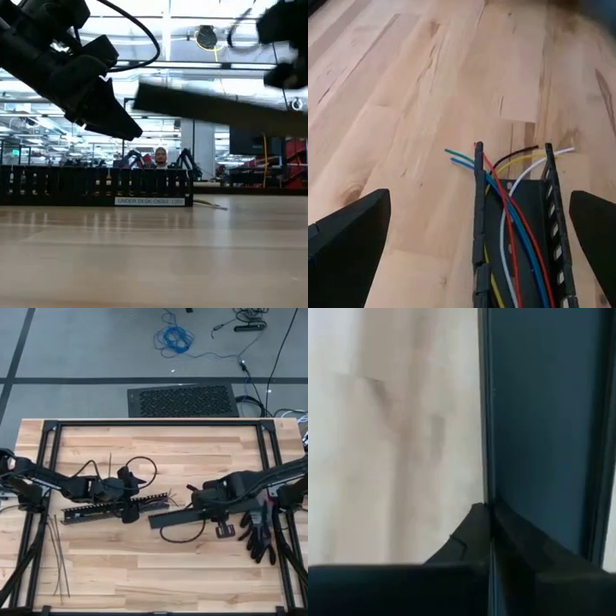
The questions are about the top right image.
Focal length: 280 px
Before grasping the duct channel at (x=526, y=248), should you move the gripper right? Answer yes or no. yes
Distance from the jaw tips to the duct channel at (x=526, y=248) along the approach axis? 6.1cm
